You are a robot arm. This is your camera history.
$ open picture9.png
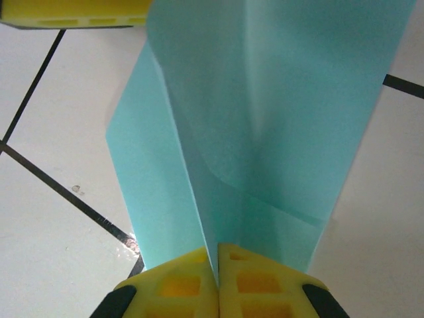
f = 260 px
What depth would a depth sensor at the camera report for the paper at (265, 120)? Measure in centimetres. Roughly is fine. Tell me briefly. Roughly 10 cm.
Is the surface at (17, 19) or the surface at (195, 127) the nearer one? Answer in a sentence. The surface at (17, 19) sits closer.
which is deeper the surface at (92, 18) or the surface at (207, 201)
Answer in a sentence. I'd go with the surface at (207, 201).
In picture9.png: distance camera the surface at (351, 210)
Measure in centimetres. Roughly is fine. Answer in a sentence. The surface at (351, 210) sits about 9 cm away.
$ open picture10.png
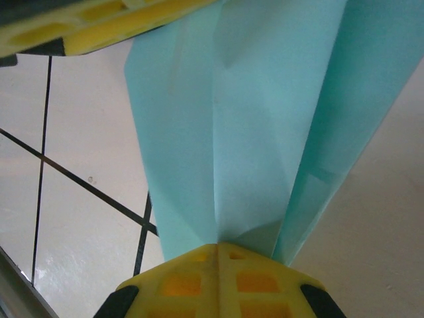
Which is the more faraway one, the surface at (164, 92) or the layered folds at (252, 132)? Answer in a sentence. That's the surface at (164, 92).
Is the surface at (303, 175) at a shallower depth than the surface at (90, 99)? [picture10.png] yes
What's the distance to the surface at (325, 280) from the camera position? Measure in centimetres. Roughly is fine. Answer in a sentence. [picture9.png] The surface at (325, 280) sits about 9 cm away.
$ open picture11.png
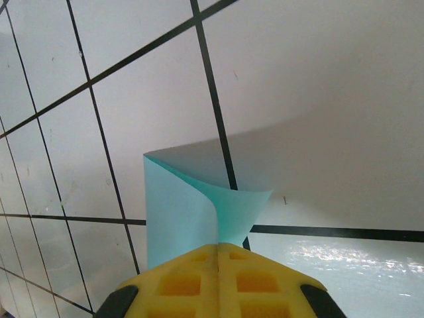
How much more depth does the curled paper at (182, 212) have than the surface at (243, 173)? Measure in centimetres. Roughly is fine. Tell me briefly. Around 2 cm deeper.
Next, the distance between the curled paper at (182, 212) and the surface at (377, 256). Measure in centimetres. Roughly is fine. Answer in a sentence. The distance is about 9 cm.
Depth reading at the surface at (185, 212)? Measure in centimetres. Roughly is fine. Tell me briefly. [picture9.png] Close to 10 cm.
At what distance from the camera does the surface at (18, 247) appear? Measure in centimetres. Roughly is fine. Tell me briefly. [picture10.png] 20 cm, roughly.
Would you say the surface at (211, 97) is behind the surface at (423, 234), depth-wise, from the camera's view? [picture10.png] yes
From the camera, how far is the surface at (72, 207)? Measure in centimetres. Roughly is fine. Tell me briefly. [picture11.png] About 24 cm.
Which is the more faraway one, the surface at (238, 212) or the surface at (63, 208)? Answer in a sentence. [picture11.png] That would be the surface at (63, 208).
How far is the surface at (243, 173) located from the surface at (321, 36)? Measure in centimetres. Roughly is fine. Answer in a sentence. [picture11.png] I get 6 cm.
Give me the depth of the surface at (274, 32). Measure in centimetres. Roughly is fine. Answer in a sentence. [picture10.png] Its depth is about 8 cm.
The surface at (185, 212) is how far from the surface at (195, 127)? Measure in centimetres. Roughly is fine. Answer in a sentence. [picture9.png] I get 3 cm.
